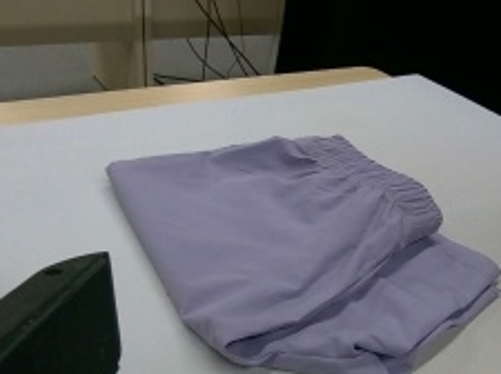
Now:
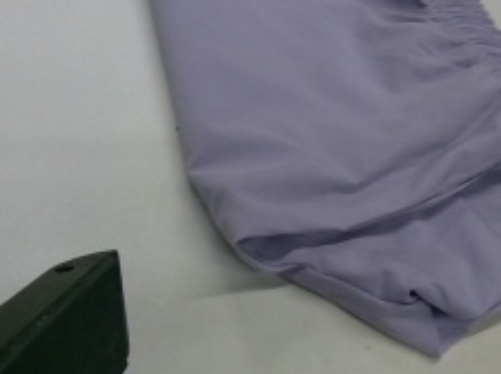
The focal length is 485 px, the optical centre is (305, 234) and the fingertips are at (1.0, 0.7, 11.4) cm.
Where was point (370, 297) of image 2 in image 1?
[329, 359]
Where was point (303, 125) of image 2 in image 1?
[252, 264]
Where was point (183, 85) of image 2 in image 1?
[164, 264]
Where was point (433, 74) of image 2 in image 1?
[332, 203]
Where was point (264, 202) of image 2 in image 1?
[237, 318]
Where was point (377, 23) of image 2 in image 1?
[286, 183]
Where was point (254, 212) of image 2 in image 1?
[231, 325]
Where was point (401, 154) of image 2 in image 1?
[324, 261]
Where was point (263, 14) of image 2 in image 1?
[206, 203]
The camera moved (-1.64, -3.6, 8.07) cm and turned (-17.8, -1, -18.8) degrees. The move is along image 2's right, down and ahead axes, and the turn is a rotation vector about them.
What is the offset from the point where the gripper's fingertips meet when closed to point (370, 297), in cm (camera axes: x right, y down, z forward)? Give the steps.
In image 1: (329, 359)
Lens distortion: small
With the camera's turn undone = (329, 359) rotated by (17.8, 1, 18.8) degrees = (320, 211)
Parallax in y = 211 - 297 = -86 px
Pixels from centre = 211 - 234 = -23 px
Depth = (focal length * move down - pixels from centre * move ahead) / parallax = (485 * (-3.6) - (-23) * 8.07) / (-86) = (-1746 - (-185.61)) / (-86) = -1560.39 / (-86) = 18.1 cm
Right of the camera = (x - centre x) * depth / focal length = (370 - 305) * 18.1 / 485 = 2.4 cm
Down from the camera = (y - centre y) * depth / focal length = (297 - 234) * 18.1 / 485 = 2.4 cm
From the fingertips = (right, down, depth) - fingertips = (2.4, 2.4, 18.1) - (1.0, 0.7, 11.4) = (1.4, 1.7, 6.7) cm
Between the fingers? no
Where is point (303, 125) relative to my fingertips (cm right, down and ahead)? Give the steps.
In image 1: (252, 264)
Lens distortion: small
With the camera's turn undone = (252, 264) rotated by (17.8, 1, 18.8) degrees = (277, 95)
Parallax in y = 95 - 125 = -30 px
Pixels from centre = 95 - 234 = -139 px
Depth = (focal length * move down - pixels from centre * move ahead) / parallax = (485 * (-3.6) - (-139) * 8.07) / (-30) = (-1746 - (-1121.73)) / (-30) = -624.27 / (-30) = 20.8 cm
Right of the camera = (x - centre x) * depth / focal length = (303 - 305) * 20.8 / 485 = -0.1 cm
Down from the camera = (y - centre y) * depth / focal length = (125 - 234) * 20.8 / 485 = -4.7 cm
From the fingertips = (right, down, depth) - fingertips = (-0.1, -4.7, 20.8) - (1.0, 0.7, 11.4) = (-1.1, -5.4, 9.4) cm
Between the fingers? no
